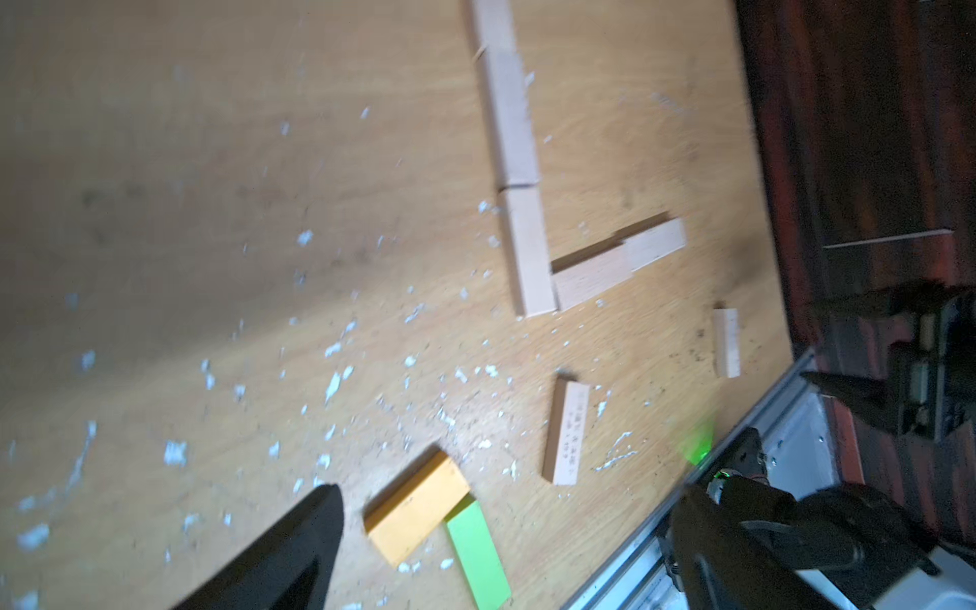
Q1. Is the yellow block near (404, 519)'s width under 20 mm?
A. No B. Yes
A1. A

